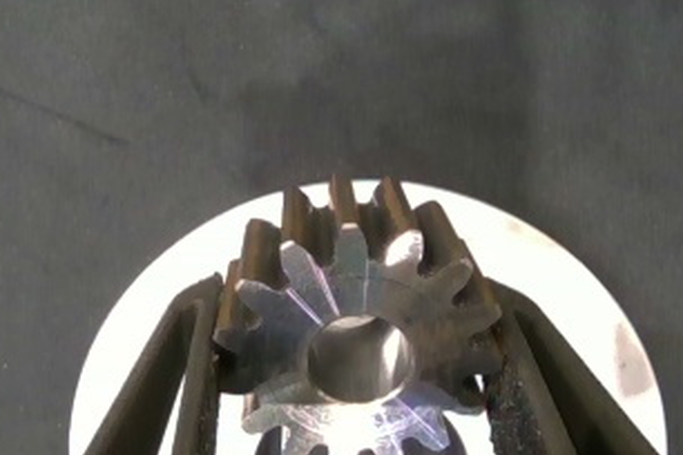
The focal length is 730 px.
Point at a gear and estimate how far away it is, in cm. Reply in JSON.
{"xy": [360, 311], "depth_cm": 10.4}
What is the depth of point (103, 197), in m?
0.16
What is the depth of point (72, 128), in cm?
16.0
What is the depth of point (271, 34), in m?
0.15
